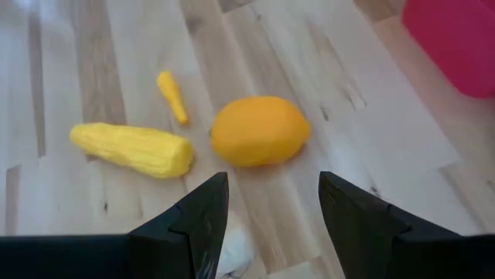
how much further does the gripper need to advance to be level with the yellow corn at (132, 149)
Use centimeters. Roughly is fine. 9 cm.
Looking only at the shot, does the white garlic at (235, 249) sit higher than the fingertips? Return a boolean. False.
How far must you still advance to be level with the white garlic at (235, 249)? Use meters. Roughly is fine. 0.03 m.
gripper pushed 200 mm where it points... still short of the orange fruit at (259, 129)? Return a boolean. False
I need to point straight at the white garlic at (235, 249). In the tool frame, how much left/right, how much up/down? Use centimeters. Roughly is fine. 2 cm to the left, 7 cm down.
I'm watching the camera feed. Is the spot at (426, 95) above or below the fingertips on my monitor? Above.
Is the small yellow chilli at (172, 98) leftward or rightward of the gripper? Left.
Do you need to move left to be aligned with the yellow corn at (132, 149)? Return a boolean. True
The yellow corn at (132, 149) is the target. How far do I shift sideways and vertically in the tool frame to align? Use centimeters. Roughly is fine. 11 cm to the left, 2 cm down.
